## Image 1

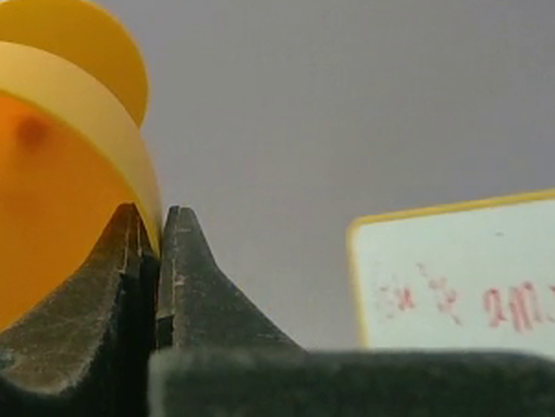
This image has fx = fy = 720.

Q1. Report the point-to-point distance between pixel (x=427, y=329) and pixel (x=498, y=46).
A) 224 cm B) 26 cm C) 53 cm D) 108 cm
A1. B

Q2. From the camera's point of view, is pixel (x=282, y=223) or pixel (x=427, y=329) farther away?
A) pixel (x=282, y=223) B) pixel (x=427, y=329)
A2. A

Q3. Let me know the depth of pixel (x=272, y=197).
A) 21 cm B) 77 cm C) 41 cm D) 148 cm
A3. B

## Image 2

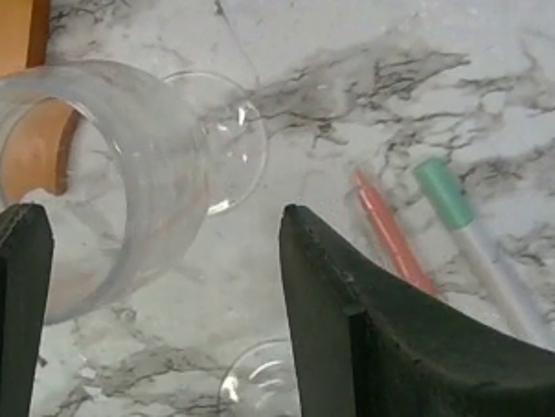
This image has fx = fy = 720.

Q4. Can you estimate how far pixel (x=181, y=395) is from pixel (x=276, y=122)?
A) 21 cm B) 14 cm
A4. B

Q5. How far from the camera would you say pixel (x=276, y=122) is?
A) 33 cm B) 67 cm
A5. A

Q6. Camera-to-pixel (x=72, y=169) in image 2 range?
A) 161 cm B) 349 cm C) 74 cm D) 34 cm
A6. D

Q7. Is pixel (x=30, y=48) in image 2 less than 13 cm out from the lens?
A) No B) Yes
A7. A

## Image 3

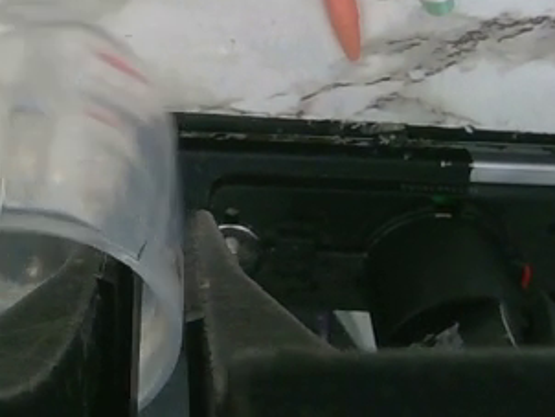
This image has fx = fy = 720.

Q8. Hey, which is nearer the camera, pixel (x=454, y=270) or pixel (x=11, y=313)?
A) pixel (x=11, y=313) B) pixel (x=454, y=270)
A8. A

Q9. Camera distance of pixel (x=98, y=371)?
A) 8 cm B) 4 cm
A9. A

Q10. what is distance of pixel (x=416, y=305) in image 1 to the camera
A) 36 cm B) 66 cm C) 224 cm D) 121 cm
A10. B

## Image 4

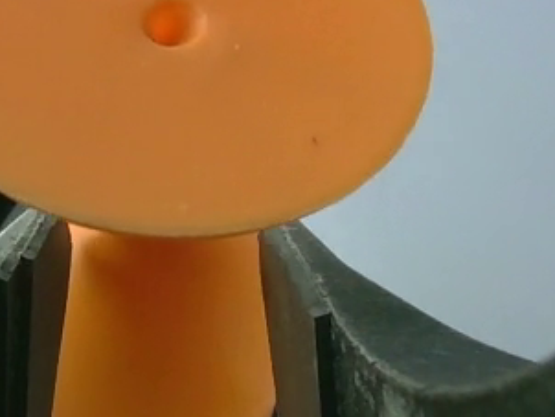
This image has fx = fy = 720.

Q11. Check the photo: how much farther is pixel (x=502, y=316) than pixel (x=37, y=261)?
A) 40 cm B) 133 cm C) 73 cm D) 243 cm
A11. C

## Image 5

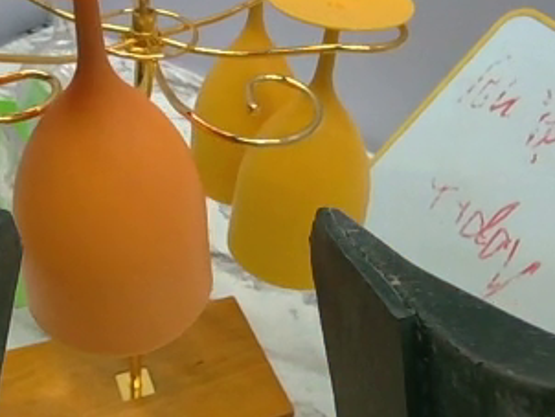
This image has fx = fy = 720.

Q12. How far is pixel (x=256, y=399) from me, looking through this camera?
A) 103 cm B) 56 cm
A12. B

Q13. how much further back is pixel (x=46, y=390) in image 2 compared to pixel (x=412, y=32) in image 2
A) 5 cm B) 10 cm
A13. A

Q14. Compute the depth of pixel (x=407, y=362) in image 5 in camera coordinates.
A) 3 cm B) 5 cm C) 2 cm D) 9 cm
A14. D

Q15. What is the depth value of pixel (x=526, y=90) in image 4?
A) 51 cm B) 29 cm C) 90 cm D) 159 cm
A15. C

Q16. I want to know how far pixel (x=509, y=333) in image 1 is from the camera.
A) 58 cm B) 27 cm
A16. A

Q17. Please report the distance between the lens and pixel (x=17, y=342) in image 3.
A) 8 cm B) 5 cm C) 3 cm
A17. A

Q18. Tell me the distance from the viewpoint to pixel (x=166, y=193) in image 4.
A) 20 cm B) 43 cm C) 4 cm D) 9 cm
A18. D

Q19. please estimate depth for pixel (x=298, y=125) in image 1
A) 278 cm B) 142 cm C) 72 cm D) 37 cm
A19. C

